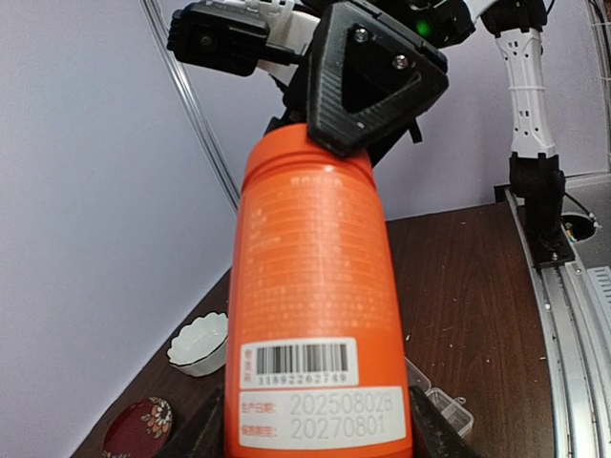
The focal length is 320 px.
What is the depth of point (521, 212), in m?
0.539
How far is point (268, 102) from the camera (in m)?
0.770
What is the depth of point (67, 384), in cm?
44.7
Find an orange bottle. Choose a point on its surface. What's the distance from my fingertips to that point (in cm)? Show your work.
Where the fingertips would meet: at (317, 405), depth ≈ 9.3 cm
Orange bottle: at (317, 385), depth ≈ 6.4 cm
Ahead = object depth - fingertip depth = 6.4 - 9.3 = -2.9 cm
Right of the fingertips ≈ 0.0 cm
Down from the fingertips ≈ -2.2 cm
Total distance = √(ahead² + right² + down²) = √((-2.9)² + 0.0² + (-2.2)²) = 3.6 cm
